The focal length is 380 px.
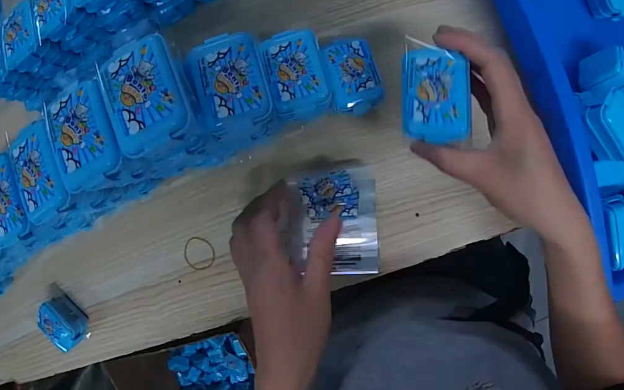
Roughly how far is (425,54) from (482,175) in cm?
8.2

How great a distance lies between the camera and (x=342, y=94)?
289mm

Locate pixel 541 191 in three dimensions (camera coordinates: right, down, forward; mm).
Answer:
(134, -7, 196)

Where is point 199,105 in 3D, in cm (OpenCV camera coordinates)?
(-6.4, -5.2, 20.7)

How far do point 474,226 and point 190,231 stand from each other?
27.5 cm

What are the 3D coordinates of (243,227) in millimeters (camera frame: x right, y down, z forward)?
(-49, 23, 270)

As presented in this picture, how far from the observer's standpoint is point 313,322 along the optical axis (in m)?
0.237

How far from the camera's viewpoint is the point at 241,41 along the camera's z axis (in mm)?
208

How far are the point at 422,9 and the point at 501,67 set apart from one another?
0.160 m

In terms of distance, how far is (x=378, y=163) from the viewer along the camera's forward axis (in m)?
0.338

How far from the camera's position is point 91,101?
0.174 meters

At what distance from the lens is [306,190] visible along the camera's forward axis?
316 millimetres

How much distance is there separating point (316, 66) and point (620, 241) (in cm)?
27.6

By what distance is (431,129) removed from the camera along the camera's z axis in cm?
21.9

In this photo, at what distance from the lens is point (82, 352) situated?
399mm

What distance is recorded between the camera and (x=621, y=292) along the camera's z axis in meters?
0.243
